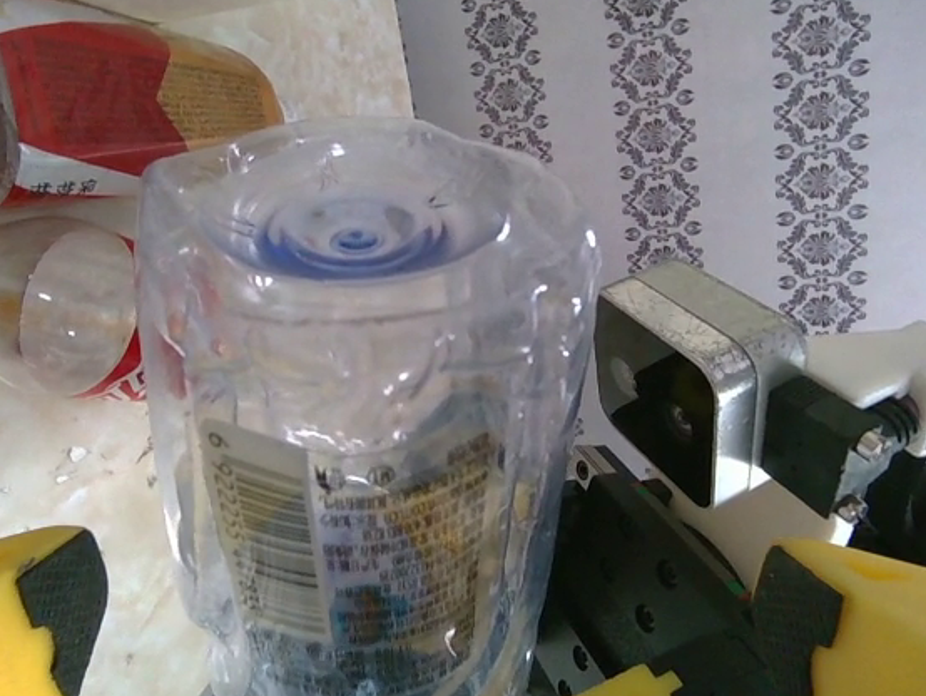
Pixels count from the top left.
> lateral/vertical alignment correction for the red-and-brown-labelled bottle at (39, 94)
Round it.
11 centimetres left; 5 centimetres up.
> how far sideways is the red-labelled bottle at (30, 295) from the tool tip
Round it.
13 centimetres left.
> How much reach is still needed along the approach axis to get level with the red-labelled bottle at (30, 295)? Round it.
About 13 centimetres.
